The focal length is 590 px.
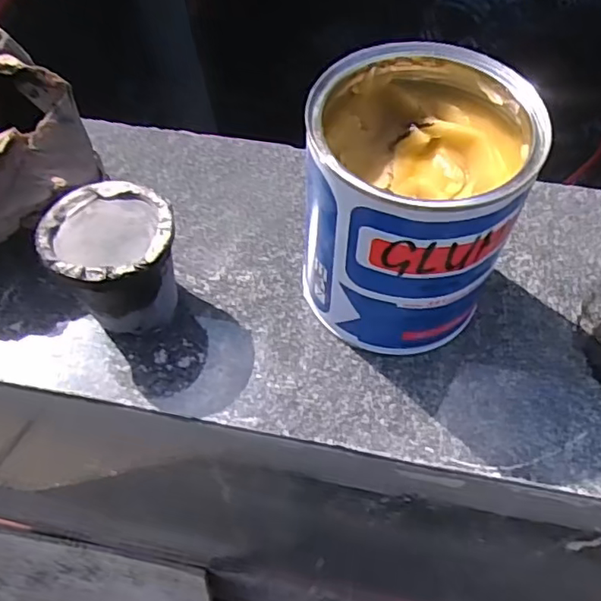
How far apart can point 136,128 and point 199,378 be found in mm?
211

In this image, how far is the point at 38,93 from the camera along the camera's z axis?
1.125 feet

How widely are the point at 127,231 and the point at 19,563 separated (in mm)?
929

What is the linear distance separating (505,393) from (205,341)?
166 millimetres

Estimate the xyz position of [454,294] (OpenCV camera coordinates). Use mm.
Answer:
(74, -3, 284)

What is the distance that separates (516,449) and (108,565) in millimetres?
788

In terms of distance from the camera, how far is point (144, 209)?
0.30m

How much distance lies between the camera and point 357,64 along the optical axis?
27.5cm

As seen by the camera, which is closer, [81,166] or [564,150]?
[81,166]

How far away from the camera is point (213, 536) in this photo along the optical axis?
53.45 inches

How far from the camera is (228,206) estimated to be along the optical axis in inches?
15.36

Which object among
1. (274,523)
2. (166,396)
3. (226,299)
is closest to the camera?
(166,396)

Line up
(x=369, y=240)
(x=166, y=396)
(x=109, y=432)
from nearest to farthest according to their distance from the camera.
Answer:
1. (x=369, y=240)
2. (x=166, y=396)
3. (x=109, y=432)

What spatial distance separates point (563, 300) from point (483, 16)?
146.0 centimetres

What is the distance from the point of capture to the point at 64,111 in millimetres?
336

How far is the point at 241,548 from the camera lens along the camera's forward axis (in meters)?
1.35

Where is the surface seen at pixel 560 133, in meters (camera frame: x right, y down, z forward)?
(0.726, -0.467, 1.645)

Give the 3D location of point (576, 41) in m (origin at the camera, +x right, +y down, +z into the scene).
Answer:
(0.699, -0.657, 1.493)

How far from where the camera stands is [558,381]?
1.040ft

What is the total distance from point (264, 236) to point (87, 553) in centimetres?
71.2

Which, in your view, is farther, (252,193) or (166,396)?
(252,193)

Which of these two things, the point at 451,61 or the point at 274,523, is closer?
the point at 451,61

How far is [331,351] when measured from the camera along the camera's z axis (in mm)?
330
